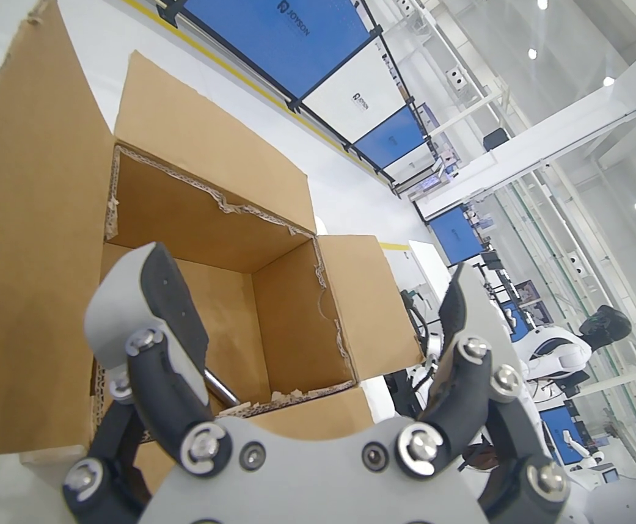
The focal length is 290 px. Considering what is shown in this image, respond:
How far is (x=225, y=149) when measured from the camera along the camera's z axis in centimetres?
35.0

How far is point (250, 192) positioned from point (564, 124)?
23.564ft

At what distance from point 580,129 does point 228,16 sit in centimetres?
636.3

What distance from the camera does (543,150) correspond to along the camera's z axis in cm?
539.2

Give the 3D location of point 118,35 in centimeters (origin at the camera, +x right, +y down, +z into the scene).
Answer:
(-104.3, -117.9, 138.6)

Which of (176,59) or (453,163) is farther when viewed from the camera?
(453,163)

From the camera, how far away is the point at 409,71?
19.005ft

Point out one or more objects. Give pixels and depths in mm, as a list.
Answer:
- rod [220, 387]: 381 mm

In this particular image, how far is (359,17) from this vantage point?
233.0cm

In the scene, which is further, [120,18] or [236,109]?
[236,109]

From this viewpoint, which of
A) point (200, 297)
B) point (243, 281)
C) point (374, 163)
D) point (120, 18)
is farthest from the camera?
point (374, 163)

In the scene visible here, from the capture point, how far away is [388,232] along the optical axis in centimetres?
410.7

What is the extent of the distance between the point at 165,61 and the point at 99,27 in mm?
369

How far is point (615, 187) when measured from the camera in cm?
613.1

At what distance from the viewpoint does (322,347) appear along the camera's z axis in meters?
0.425

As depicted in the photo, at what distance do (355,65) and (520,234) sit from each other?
21.354 feet

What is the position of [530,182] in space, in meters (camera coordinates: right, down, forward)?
(5.169, -1.943, 6.921)

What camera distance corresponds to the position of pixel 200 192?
1.031 feet
